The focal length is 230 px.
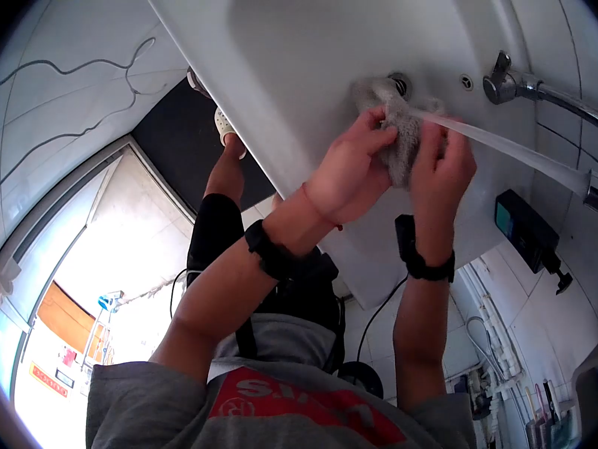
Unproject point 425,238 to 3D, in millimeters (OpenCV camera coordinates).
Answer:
(147, 17, 237)

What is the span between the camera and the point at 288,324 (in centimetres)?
41.9

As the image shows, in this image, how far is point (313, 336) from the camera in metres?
0.42

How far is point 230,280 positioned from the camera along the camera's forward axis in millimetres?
241

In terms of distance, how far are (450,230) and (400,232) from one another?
80 millimetres

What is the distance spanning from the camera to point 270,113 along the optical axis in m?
0.25

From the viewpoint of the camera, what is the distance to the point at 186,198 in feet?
4.21

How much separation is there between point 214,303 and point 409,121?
296 mm

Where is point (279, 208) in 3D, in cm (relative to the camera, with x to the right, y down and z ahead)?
(-2.0, -1.6, 23.7)

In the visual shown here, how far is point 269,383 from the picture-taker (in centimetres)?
21.5

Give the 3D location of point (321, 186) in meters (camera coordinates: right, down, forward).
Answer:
(0.021, -0.036, 0.213)

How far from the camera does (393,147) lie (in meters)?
0.22

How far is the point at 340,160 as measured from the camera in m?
0.20

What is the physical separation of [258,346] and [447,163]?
39.2cm

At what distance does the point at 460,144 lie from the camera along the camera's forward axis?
0.591ft
